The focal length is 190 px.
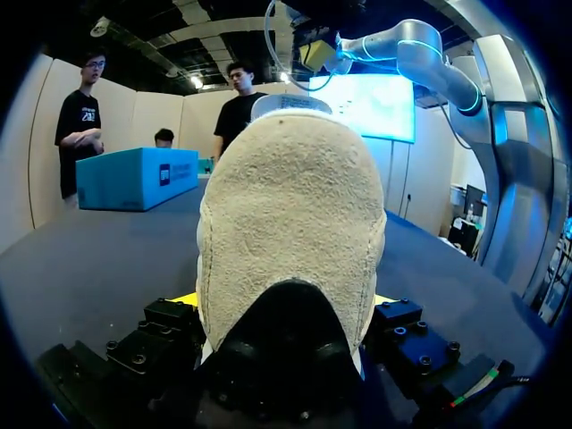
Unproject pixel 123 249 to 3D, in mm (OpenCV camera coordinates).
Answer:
(-212, 41, 180)

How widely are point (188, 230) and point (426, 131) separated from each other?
281.6cm

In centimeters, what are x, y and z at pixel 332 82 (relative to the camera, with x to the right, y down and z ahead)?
(47.1, -134.8, 147.6)

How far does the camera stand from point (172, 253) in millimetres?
199

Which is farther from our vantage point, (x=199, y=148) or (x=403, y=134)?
(x=199, y=148)

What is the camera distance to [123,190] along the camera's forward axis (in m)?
0.311

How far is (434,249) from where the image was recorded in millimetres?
259

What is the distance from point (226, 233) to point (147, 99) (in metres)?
2.871

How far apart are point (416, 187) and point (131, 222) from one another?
2.725 meters

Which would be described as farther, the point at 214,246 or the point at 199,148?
the point at 199,148

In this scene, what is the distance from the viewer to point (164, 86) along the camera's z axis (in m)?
2.749

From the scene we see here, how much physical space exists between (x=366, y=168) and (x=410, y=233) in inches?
14.11

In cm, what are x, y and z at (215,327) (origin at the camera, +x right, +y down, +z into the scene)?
(-2.7, 4.4, 6.3)

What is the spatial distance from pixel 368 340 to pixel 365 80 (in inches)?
75.74

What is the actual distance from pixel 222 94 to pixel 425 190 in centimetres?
306.6

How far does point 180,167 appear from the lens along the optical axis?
50.4 centimetres

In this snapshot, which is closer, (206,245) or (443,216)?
(206,245)

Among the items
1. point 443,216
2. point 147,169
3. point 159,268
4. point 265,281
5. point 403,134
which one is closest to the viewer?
point 265,281

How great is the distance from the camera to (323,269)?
6.3 centimetres

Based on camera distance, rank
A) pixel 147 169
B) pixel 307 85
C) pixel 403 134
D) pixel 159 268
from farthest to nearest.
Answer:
1. pixel 307 85
2. pixel 403 134
3. pixel 147 169
4. pixel 159 268

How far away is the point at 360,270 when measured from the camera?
0.065 m

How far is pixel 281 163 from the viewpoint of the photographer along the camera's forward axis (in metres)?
0.063

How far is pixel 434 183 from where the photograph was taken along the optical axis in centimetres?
196.9
